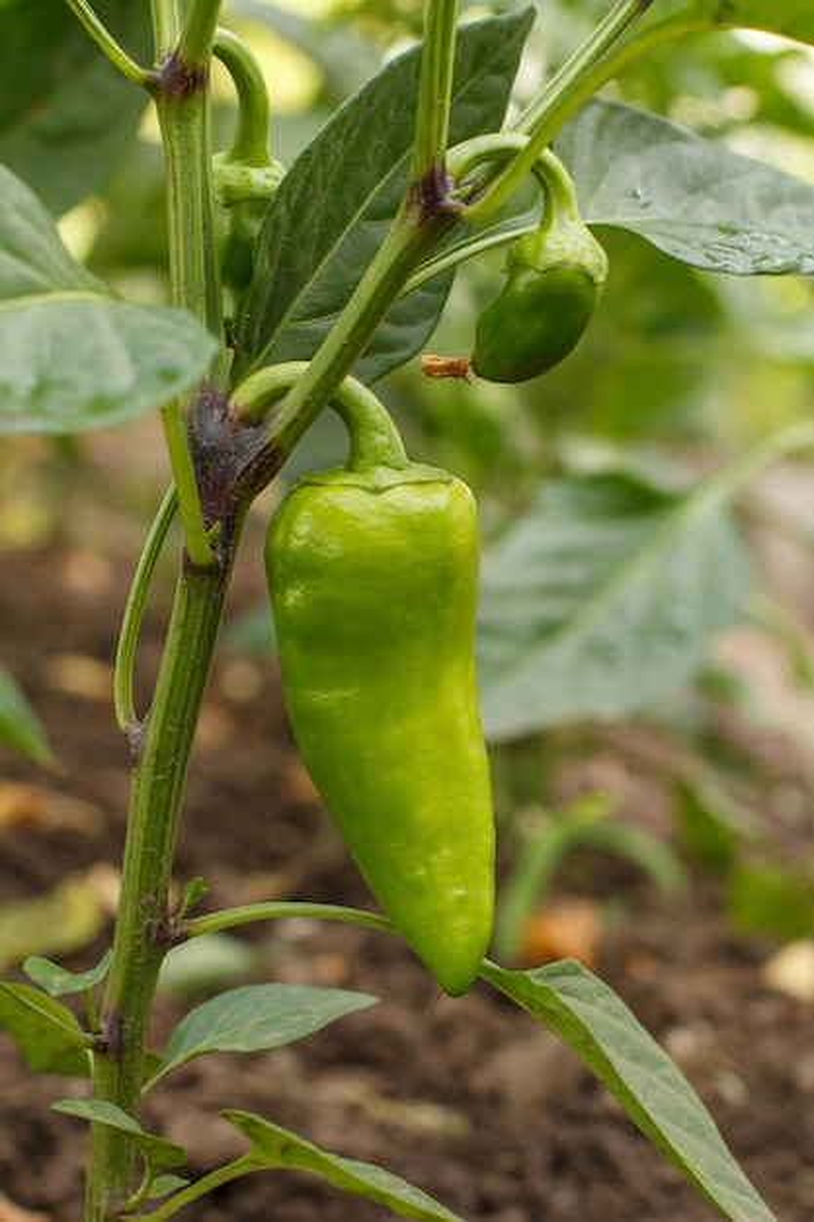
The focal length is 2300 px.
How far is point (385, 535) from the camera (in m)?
0.463
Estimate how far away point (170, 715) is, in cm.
47.8
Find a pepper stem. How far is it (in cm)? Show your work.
Position in the image: (295, 424)
Opposite edges: (237, 389), (403, 444)
Size in pixels = √((403 - 237)² + (444 - 389)²) = 175 px
Real size ≈ 3.6 cm
Depth = focal length × real size / size in pixels = 2300 × 3.6 / 175 = 47.3 cm
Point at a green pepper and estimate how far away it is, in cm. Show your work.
Position in the image: (389, 692)
Opposite edges: (371, 399), (447, 990)
Size in pixels = √((447 - 371)² + (990 - 399)²) = 596 px
Real size ≈ 12.4 cm
Depth = focal length × real size / size in pixels = 2300 × 12.4 / 596 = 47.9 cm
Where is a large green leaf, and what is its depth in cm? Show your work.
Position in the image: (364, 207)
Opposite edges: (243, 375), (524, 12)
Size in pixels = √((524 - 243)² + (375 - 12)²) = 459 px
Real size ≈ 9.8 cm
Depth = focal length × real size / size in pixels = 2300 × 9.8 / 459 = 49.1 cm
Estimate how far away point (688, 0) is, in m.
0.497
